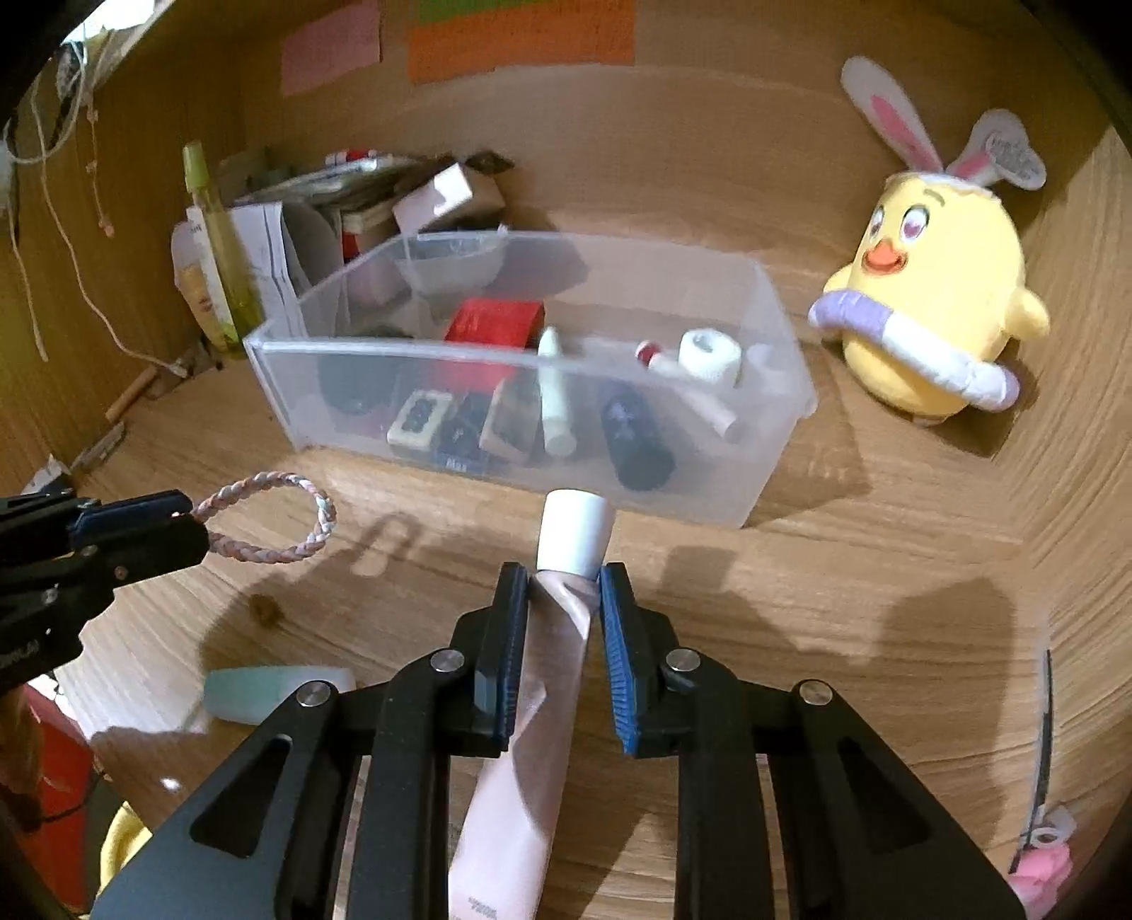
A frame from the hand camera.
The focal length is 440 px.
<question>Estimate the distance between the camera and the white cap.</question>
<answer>4.5 inches.</answer>
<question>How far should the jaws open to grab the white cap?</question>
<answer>0.8 inches.</answer>
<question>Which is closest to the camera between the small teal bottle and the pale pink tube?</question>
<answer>The pale pink tube.</answer>
